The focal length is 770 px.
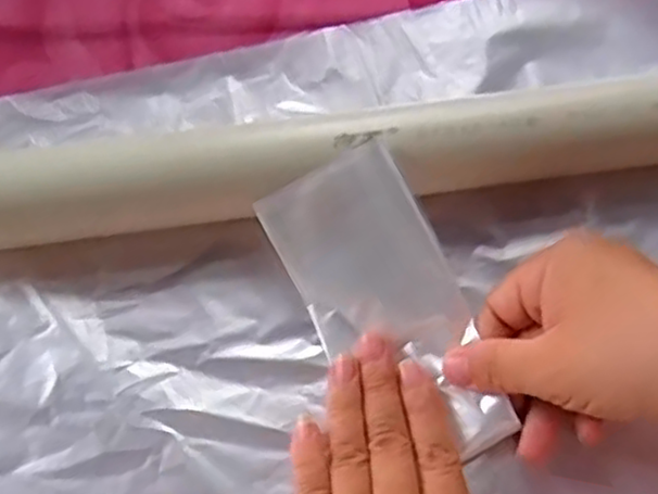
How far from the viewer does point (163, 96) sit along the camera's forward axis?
1.184ft

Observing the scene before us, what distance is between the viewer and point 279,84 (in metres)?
0.36

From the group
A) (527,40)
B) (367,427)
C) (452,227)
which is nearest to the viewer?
(367,427)

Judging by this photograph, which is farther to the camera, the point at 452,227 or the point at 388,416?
the point at 452,227

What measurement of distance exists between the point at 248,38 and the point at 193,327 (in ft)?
0.47

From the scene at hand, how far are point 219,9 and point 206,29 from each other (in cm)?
1.3

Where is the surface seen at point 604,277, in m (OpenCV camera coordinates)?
(0.095, 0.011, 0.264)

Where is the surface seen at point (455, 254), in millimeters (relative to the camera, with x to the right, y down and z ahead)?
(55, 3, 332)

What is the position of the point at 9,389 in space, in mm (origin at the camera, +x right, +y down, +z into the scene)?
(-128, 57, 309)

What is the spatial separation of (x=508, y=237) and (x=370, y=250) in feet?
0.22

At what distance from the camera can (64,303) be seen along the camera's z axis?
32.3cm

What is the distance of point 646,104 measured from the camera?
1.027ft

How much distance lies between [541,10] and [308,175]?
154 millimetres

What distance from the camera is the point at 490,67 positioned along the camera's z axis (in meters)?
0.36

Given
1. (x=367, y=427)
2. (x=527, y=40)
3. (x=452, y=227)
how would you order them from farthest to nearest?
(x=527, y=40)
(x=452, y=227)
(x=367, y=427)

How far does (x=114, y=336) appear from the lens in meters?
0.32

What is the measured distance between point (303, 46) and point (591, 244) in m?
0.17

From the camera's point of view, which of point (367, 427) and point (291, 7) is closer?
point (367, 427)

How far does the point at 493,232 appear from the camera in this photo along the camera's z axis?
0.34 m

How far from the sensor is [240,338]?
0.32 meters

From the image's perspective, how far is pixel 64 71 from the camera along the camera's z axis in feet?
1.20

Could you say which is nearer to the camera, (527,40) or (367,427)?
(367,427)
